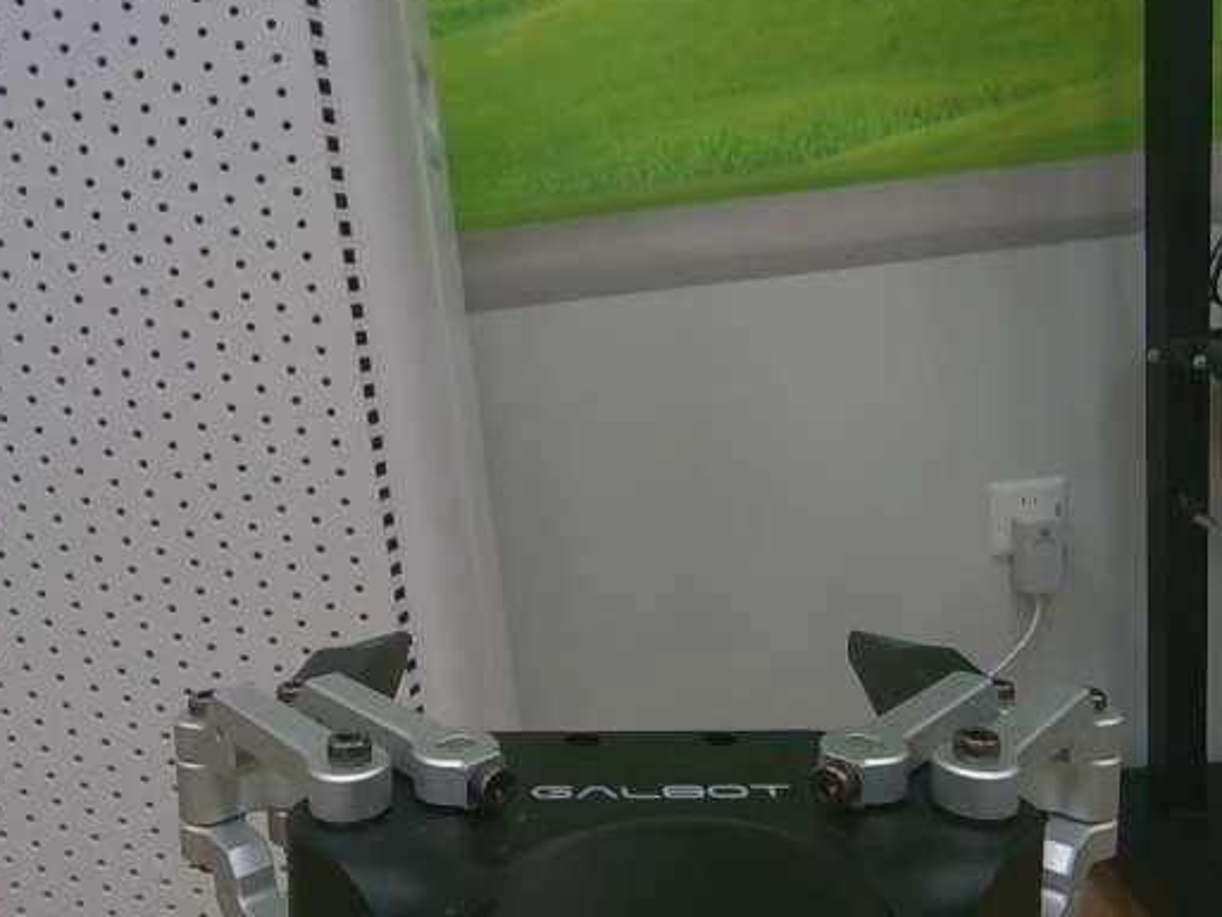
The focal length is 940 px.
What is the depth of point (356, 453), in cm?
49.4
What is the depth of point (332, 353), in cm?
48.4
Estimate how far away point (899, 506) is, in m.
1.055
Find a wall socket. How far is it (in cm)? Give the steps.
Pixel: (1037, 498)
Edges: (992, 519), (1066, 514)
Apparent span = sqrt((1066 - 992)^2 + (519 - 514)^2) = 74 px
Physical span ≈ 8.1 cm
Depth = focal length * physical span / apparent span = 940 * 8.1 / 74 = 102.9 cm
